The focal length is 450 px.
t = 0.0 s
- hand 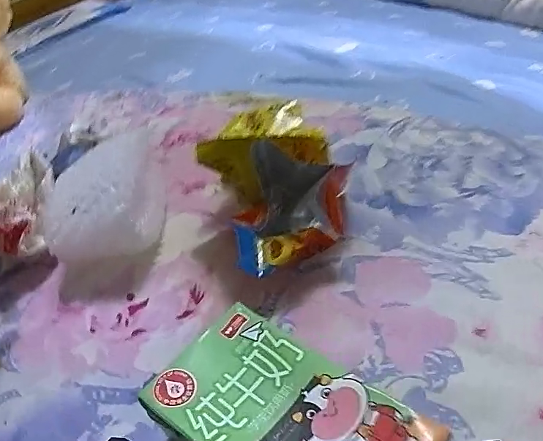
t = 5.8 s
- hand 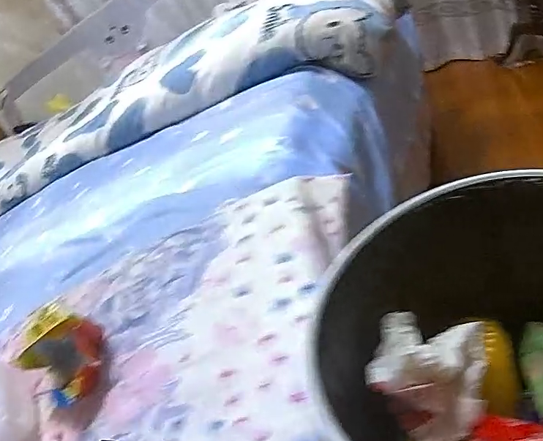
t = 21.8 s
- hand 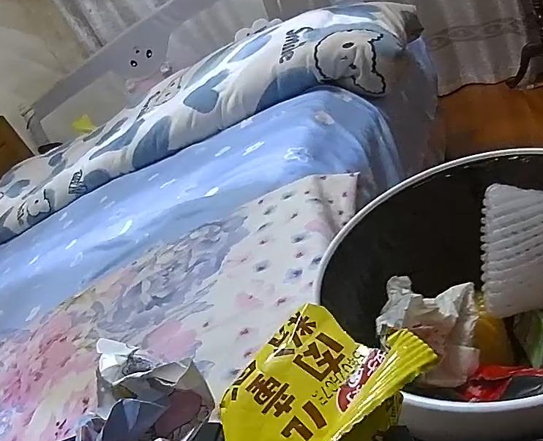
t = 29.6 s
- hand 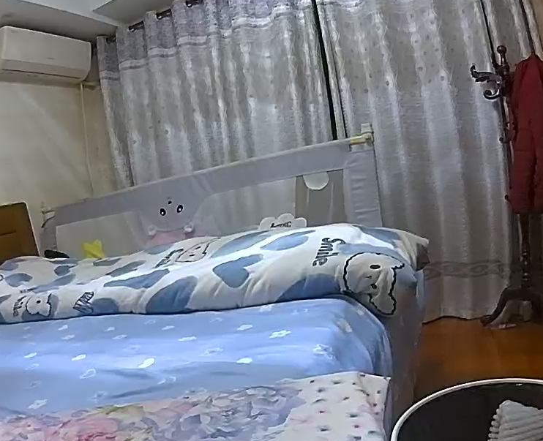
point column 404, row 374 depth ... 1.15 meters
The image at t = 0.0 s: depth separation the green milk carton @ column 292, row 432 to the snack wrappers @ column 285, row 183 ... 0.08 meters
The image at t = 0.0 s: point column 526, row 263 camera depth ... 0.19 meters
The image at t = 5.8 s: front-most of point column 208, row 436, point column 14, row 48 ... Point column 208, row 436
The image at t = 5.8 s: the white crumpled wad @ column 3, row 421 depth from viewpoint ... 0.28 meters
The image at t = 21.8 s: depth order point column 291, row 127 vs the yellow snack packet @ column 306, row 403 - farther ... Point column 291, row 127
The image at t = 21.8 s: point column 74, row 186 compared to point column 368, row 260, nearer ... Point column 368, row 260
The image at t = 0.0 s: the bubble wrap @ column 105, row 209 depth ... 0.20 meters
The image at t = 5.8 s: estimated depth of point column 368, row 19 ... 0.78 meters
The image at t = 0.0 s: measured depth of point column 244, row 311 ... 0.15 meters
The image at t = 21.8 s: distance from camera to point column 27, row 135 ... 2.40 meters
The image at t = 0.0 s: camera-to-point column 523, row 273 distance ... 0.18 meters
